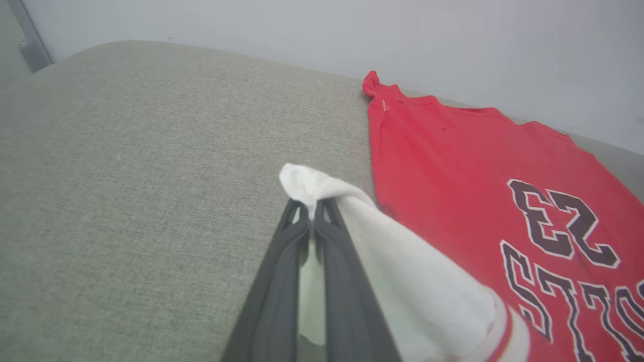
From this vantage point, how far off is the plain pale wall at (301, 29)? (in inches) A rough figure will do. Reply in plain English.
Relative to the camera, the plain pale wall at (301, 29) sits at a depth of 19 inches.

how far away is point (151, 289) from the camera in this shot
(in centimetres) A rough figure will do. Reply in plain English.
The estimated depth of point (151, 289) from the camera is 13 centimetres.

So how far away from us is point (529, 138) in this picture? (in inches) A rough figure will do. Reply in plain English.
In this image, the depth of point (529, 138) is roughly 13 inches.

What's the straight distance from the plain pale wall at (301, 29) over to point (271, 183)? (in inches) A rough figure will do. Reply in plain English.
Straight-line distance, the plain pale wall at (301, 29) to point (271, 183): 16 inches.

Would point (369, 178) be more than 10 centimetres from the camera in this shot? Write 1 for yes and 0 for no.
1

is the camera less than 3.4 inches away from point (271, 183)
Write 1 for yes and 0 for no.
0

